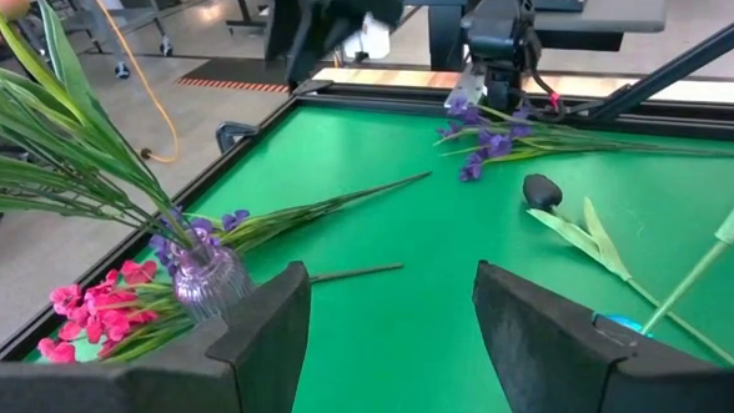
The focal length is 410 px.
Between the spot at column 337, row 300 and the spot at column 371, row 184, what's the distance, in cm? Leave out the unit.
19.2
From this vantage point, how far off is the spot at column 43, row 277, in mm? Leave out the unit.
1747
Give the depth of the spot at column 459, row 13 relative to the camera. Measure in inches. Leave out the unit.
33.1
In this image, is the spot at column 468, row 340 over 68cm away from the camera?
No
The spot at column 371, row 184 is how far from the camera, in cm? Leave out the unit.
54.9
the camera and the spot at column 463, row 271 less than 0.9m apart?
Yes
